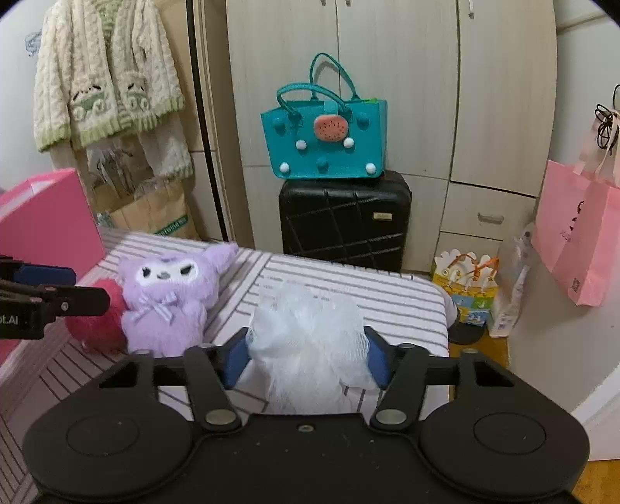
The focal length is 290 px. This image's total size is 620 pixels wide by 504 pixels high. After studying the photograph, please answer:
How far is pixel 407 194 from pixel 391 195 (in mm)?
44

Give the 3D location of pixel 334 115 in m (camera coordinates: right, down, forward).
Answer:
(0.071, -0.359, 0.607)

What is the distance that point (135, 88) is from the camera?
0.727 m

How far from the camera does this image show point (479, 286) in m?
0.847

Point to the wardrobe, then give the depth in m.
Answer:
(388,58), 0.629 m

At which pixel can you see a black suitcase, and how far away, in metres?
[345,221], 0.732 metres

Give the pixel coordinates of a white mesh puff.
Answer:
[310,333]

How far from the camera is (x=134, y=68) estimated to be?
697 millimetres

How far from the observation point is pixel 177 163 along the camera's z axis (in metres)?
1.056

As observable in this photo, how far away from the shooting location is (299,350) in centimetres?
12.5

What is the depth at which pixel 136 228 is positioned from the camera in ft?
3.100

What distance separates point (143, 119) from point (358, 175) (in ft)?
2.513

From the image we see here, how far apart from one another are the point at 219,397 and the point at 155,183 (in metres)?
1.179

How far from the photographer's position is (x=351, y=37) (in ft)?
2.009

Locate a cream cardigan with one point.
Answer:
(105, 74)

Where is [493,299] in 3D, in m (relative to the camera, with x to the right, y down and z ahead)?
(0.672, 0.110, 0.868)

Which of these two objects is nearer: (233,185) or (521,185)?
(521,185)

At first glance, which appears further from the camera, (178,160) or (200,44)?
(178,160)

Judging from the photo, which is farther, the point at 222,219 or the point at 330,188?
the point at 222,219

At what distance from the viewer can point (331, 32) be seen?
0.616 meters

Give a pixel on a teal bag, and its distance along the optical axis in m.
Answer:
(322, 140), 0.648 m

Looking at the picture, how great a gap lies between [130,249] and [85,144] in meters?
0.715
